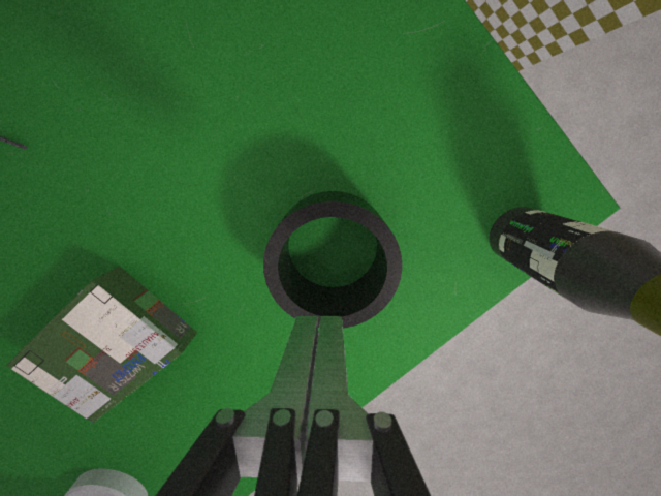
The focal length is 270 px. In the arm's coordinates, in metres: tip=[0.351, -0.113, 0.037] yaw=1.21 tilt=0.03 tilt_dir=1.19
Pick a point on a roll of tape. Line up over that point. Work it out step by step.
Roll of tape: pixel (338, 299)
Going straight down, the gripper lands at: (326, 245)
Offset right in the picture ≈ 0.010 m
Offset up in the picture ≈ -0.039 m
Picture right, in the arm's axes = (cos(yaw), sin(yaw)) = (cos(1.21), sin(1.21)) = (0.353, 0.936)
Picture up, in the arm's axes = (-sin(yaw), cos(yaw)) = (-0.936, 0.353)
Move = offset right · picture right + offset up · picture up = 0.010 · (0.353, 0.936) + (-0.039) · (-0.936, 0.353) = (0.040, -0.004) m
Goal = tip + move = (0.351, -0.113) + (0.040, -0.004) = (0.391, -0.117) m
Distance to move = √(0.040² + (-0.004)²) = 0.040 m
Lined up already (within 0.02 m)? 0.040 ≥ 0.02, so no
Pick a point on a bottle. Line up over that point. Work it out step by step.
Bottle: pixel (584, 264)
Going straight down, the gripper lands at: (326, 245)
Offset right in the picture ≈ 0.141 m
Offset up in the picture ≈ 0.018 m, after correcting for the viewing angle (in raw pixels, the point is below the landing spot)
Picture right, in the arm's axes = (cos(yaw), sin(yaw)) = (cos(1.21), sin(1.21)) = (0.353, 0.936)
Picture up, in the arm's axes = (-sin(yaw), cos(yaw)) = (-0.936, 0.353)
Move = offset right · picture right + offset up · picture up = 0.141 · (0.353, 0.936) + 0.018 · (-0.936, 0.353) = (0.033, 0.138) m
Goal = tip + move = (0.351, -0.113) + (0.033, 0.138) = (0.384, 0.025) m
Distance to move = √(0.033² + 0.138²) = 0.142 m
Lined up already (within 0.02 m)? 0.142 ≥ 0.02, so no
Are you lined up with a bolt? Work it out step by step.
Bolt: pixel (13, 143)
Going straight down, the gripper lands at: (326, 245)
Offset right in the picture ≈ -0.232 m
Offset up in the picture ≈ 0.087 m
Picture right, in the arm's axes = (cos(yaw), sin(yaw)) = (cos(1.21), sin(1.21)) = (0.353, 0.936)
Picture up, in the arm's axes = (-sin(yaw), cos(yaw)) = (-0.936, 0.353)
Move = offset right · picture right + offset up · picture up = -0.232 · (0.353, 0.936) + 0.087 · (-0.936, 0.353) = (-0.163, -0.186) m
Goal = tip + move = (0.351, -0.113) + (-0.163, -0.186) = (0.188, -0.299) m
Distance to move = √((-0.163)² + (-0.186)²) = 0.247 m
Lined up (within 0.02 m)? 0.247 ≥ 0.02, so no
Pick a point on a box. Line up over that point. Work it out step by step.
Box: pixel (103, 345)
Going straight down, the gripper lands at: (326, 245)
Offset right in the picture ≈ -0.191 m
Offset up in the picture ≈ -0.076 m
Picture right, in the arm's axes = (cos(yaw), sin(yaw)) = (cos(1.21), sin(1.21)) = (0.353, 0.936)
Picture up, in the arm's axes = (-sin(yaw), cos(yaw)) = (-0.936, 0.353)
Move = offset right · picture right + offset up · picture up = -0.191 · (0.353, 0.936) + (-0.076) · (-0.936, 0.353) = (0.004, -0.206) m
Goal = tip + move = (0.351, -0.113) + (0.004, -0.206) = (0.355, -0.319) m
Distance to move = √(0.004² + (-0.206)²) = 0.206 m
Lined up already (within 0.02 m)? 0.206 ≥ 0.02, so no
